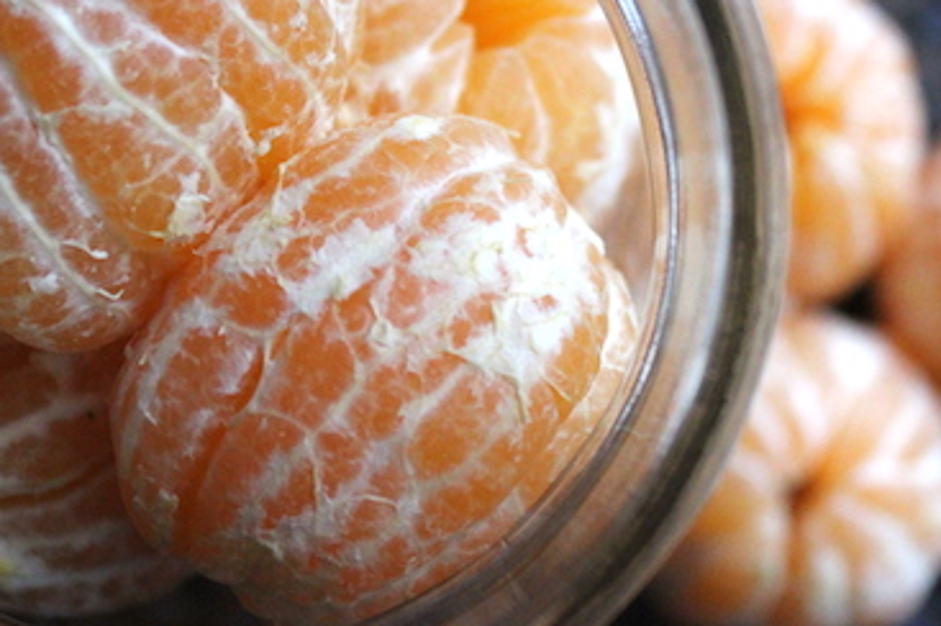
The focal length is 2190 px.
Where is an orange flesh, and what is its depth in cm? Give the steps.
Position in the image: (362, 370)
Edge pixels: (193, 560), (542, 175)
Size in the image = √((542 - 193)² + (560 - 175)²) = 520 px
Actual size ≈ 4.5 cm
Distance = focal length · actual size / size in the image = 2190 · 4.5 / 520 = 19.0 cm
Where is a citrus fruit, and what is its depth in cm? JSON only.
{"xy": [78, 50], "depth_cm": 18.3}
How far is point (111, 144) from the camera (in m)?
0.185
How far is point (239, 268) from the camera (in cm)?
18.9
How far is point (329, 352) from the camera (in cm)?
18.7
